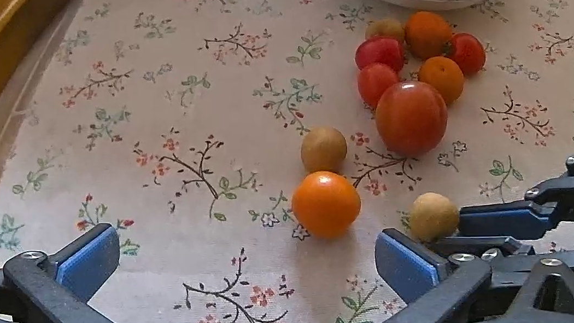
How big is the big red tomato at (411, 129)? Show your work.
Physical size ~ 4.3 cm
Edges: (411, 81), (411, 158)
Size in the image = 158 - 81 = 77 px
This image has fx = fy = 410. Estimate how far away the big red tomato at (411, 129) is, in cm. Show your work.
Distance = focal length * physical size / size in the image = 410 * 4.3 / 77 = 22.9 cm
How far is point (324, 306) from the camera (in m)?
0.182
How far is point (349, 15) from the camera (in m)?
0.326
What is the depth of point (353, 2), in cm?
33.7
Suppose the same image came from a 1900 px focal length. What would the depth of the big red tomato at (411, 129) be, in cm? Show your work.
Distance = focal length * physical size / size in the image = 1900 * 4.3 / 77 = 106.1 cm
